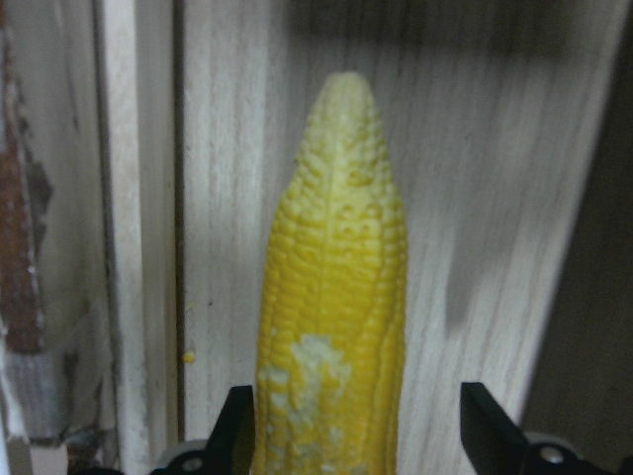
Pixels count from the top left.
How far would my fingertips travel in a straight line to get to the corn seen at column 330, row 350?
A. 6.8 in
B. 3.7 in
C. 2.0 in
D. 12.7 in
C.
